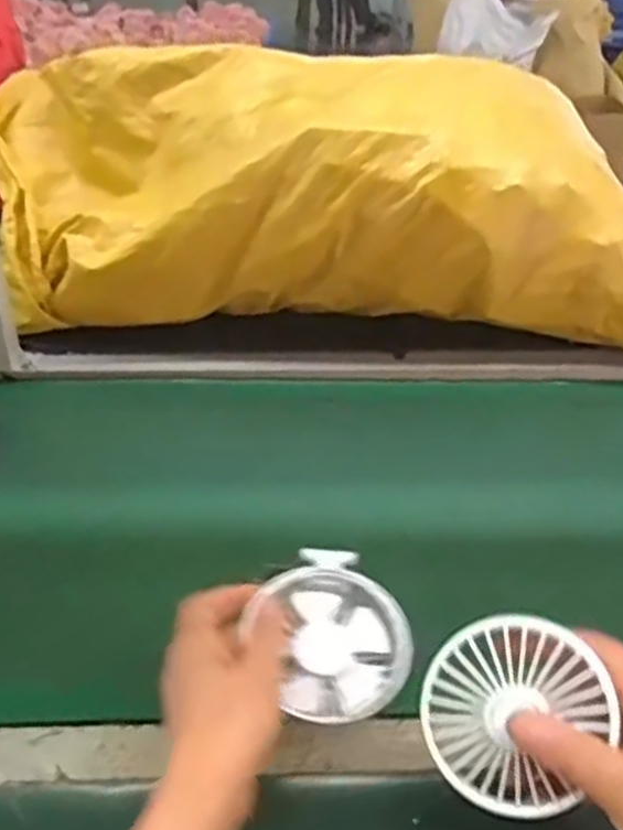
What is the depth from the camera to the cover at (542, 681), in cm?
39.7
